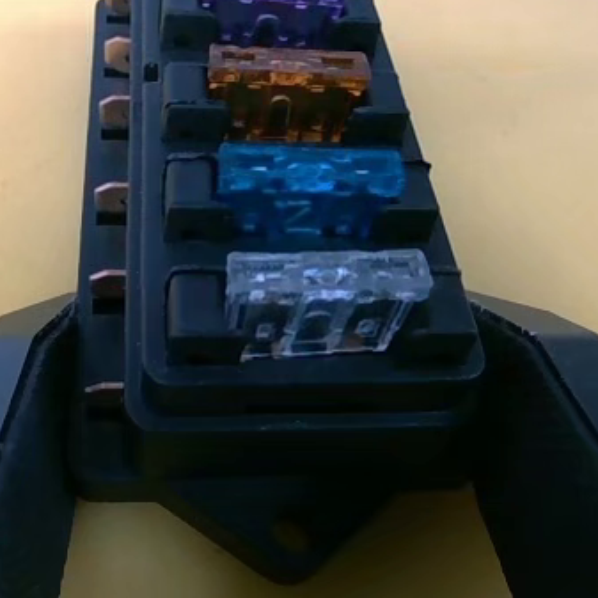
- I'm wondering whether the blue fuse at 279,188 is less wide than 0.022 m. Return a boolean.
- True
